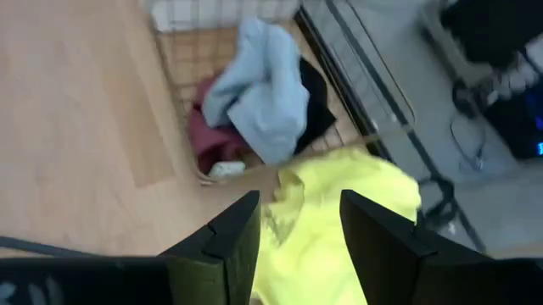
Question: Determine how far the end effector tips are from the maroon cloth @ (209,135).
Answer: ~23.1 centimeters

